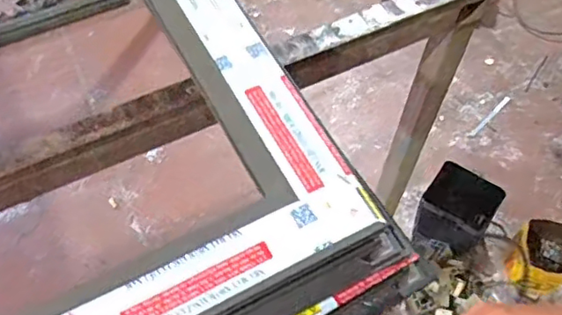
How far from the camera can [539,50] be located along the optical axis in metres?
1.774

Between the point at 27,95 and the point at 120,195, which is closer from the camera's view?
the point at 120,195

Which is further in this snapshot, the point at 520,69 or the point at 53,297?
the point at 520,69

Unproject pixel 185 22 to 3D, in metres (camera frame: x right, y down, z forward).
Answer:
(-0.094, -0.133, 0.585)

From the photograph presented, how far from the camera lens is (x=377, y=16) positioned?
0.711 metres

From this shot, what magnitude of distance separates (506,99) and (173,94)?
4.208 feet

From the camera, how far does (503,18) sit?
182.3 cm

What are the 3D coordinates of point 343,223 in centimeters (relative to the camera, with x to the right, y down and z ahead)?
(5.0, 5.3, 47.4)

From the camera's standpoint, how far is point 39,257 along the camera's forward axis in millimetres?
1425

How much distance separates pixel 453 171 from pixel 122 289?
42.86 inches

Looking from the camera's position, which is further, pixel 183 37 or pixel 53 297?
pixel 53 297

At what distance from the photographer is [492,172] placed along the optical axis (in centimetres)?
155.7

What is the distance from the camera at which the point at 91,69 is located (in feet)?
5.657

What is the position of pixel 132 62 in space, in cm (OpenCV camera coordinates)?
(-42.8, -27.6, 171.6)

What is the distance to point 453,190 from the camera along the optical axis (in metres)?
1.385

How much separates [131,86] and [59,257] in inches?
20.58

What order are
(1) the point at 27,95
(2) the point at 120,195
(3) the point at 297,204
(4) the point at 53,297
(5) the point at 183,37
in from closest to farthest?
(3) the point at 297,204
(5) the point at 183,37
(4) the point at 53,297
(2) the point at 120,195
(1) the point at 27,95

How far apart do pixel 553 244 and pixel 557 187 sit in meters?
0.263

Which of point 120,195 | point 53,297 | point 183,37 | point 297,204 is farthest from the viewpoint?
point 120,195

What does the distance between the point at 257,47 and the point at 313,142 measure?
0.390 feet

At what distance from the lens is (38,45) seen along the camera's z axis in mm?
1794

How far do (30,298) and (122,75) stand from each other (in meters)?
0.668

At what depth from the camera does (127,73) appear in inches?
67.03
